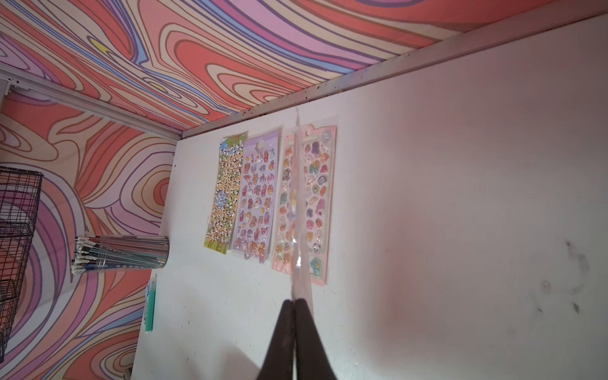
Q1. the depth at the surface at x=285, y=126 (millimetres)? Digits only.
A1. 355

Q2. Out of the surface at x=482, y=107 and the surface at x=88, y=217, which one is the farther away?
A2. surface at x=88, y=217

Q3. Tell me the distance between the camera and the surface at x=244, y=171. Report lengths in millimetres. Digits only.
A3. 410

Q4. When you look at this picture and think about how far things are from the camera, which would you say is nearer, the surface at x=75, y=61 or the surface at x=329, y=286?
A4. surface at x=329, y=286

Q5. What distance is the surface at x=450, y=281 from the camera at (millimetres)? Digits only.
A5. 179

Q6. How far does the surface at x=75, y=61 sit from the surface at x=450, y=281 (millimetres)? Digits only.
A6. 683

Q7. What's the as-the-crow-flies distance from the surface at x=329, y=286 to the surface at x=285, y=126 (millimetres)? Digits only.
A7. 235

